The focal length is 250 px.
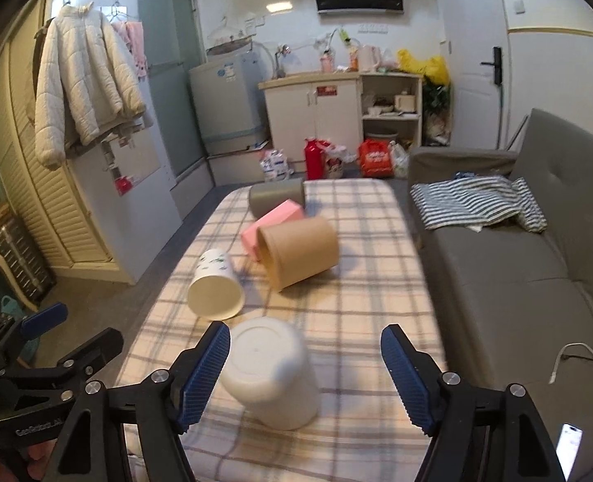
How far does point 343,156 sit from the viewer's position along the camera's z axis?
170.1cm

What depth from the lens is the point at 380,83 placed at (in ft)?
5.441

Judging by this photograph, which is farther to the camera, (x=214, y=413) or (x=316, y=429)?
(x=214, y=413)

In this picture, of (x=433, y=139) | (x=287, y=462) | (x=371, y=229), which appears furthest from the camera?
(x=433, y=139)

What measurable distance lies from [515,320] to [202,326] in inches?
25.22

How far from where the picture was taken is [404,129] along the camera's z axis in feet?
5.969

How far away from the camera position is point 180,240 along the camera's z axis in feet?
4.818

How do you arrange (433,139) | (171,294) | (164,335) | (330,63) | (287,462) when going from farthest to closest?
(433,139), (330,63), (171,294), (164,335), (287,462)

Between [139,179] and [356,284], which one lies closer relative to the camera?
[356,284]

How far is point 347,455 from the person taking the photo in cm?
15.7

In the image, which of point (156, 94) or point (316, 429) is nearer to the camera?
point (316, 429)

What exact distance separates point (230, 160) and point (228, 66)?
773mm

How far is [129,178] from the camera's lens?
3.732 ft

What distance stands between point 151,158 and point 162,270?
0.688 metres

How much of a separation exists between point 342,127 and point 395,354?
190.7 cm

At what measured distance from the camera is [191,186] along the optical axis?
1.785 metres

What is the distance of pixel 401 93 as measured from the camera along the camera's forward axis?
1.664 metres

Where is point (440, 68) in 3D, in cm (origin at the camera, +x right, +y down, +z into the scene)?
(105.8, -134.5, 136.2)

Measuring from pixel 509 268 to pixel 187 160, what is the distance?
6.563ft

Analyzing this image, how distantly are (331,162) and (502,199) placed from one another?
1191 millimetres

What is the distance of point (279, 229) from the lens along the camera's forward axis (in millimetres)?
302

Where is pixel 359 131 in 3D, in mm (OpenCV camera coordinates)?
(465, -829, 1738)

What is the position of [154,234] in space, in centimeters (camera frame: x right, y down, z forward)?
(-85.5, -5.0, 135.6)
